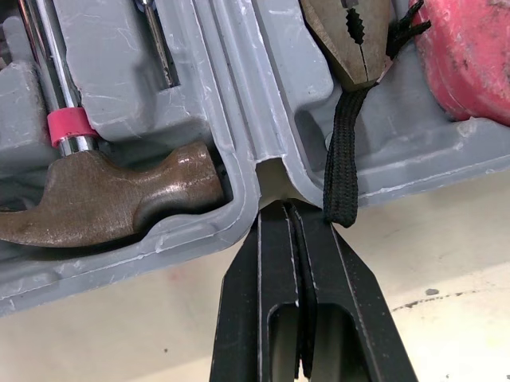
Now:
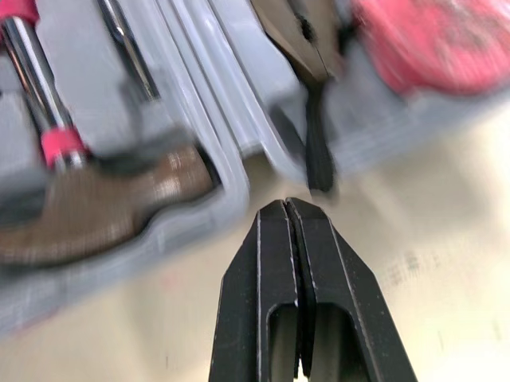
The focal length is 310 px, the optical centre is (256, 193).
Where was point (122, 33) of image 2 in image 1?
[145, 3]
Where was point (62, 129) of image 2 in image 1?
[70, 109]
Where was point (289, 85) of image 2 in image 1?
[324, 90]
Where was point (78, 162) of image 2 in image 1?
[83, 149]
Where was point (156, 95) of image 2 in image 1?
[175, 82]
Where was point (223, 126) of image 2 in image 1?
[242, 129]
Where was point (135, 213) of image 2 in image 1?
[136, 212]
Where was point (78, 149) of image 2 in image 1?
[85, 134]
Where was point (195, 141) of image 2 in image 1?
[210, 140]
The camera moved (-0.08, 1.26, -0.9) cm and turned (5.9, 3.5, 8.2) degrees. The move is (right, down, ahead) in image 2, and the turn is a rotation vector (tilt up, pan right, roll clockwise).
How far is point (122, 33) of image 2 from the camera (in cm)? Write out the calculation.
In image 1: (145, 3)
Lens distortion: small
Without the rotation = (145, 3) rotated by (-5.9, -3.5, -8.2) degrees = (106, 58)
Parallax in y = 58 - 33 = 25 px
Pixels from centre = 58 - 193 = -135 px
Depth = (focal length * move down - pixels from centre * move ahead) / parallax = (310 * 1.26 - (-135) * (-0.9)) / 25 = (390.6 - 121.5) / 25 = 269.1 / 25 = 10.8 cm
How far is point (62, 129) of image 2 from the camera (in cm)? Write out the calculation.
In image 1: (70, 109)
Lens distortion: small
Without the rotation = (70, 109) rotated by (-5.9, -3.5, -8.2) degrees = (39, 169)
Parallax in y = 169 - 129 = 40 px
Pixels from centre = 169 - 193 = -24 px
Depth = (focal length * move down - pixels from centre * move ahead) / parallax = (310 * 1.26 - (-24) * (-0.9)) / 40 = (390.6 - 21.6) / 40 = 369 / 40 = 9.2 cm
